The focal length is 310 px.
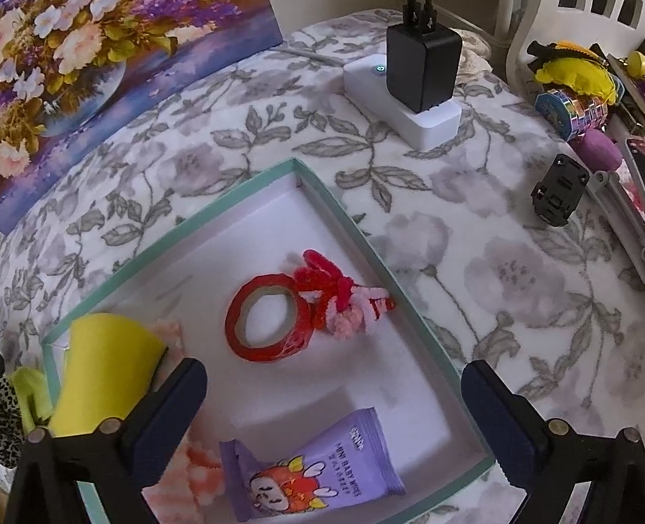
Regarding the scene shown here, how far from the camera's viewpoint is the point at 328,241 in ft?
0.680

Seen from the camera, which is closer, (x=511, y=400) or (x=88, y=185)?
(x=511, y=400)

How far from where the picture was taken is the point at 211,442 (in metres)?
0.166

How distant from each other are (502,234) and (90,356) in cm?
28.9

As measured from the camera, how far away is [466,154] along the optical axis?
220 millimetres

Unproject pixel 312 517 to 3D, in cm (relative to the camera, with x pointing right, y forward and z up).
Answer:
(-0.8, 13.9, -15.5)

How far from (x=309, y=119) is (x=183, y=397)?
248 millimetres

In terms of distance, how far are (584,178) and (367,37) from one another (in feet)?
0.990

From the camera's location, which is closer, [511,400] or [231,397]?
[511,400]

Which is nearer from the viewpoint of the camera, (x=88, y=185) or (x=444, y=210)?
(x=444, y=210)

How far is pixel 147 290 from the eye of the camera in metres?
0.217

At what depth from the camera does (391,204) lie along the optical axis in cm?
21.3

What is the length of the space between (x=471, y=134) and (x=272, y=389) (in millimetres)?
254

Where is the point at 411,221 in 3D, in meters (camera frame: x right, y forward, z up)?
(0.062, 0.206, 0.029)

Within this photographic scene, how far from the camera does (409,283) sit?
0.189m

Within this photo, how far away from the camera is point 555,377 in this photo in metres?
0.146

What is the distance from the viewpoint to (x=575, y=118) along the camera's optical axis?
19.0 centimetres

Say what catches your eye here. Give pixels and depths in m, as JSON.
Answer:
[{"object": "box", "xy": [246, 189], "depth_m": 0.207}]
